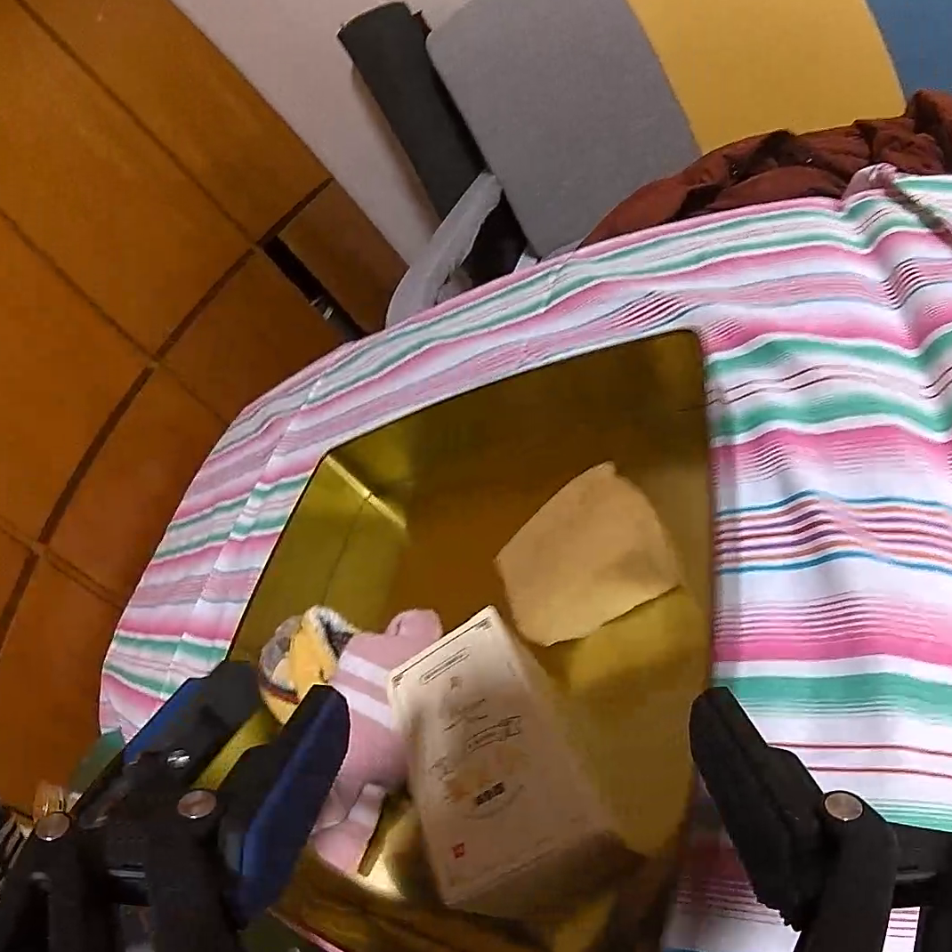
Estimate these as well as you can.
- i need the depth for the pink striped sock located at (x=366, y=714)
- The camera sees the pink striped sock located at (x=366, y=714) at a depth of 20.8 centimeters.
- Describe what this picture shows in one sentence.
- A gripper's black jaws reach toward a shiny gold container holding a printed box, socks and a piece of tan material, set on a striped cloth in a room with orange-brown panels.
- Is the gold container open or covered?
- The gold container is open at the top.
- How much jaw opening does the object located at (x=592, y=545) require?
- The object located at (x=592, y=545) is approximately 7.3 centimeters in width.
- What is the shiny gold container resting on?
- It is resting on a striped cloth.
- I need the actual distance from the pink striped sock located at (x=366, y=714) to the gold tin tray located at (x=361, y=510), not the on-screen one.
- The segment joining the pink striped sock located at (x=366, y=714) and the gold tin tray located at (x=361, y=510) has a length of 20.8 centimeters.
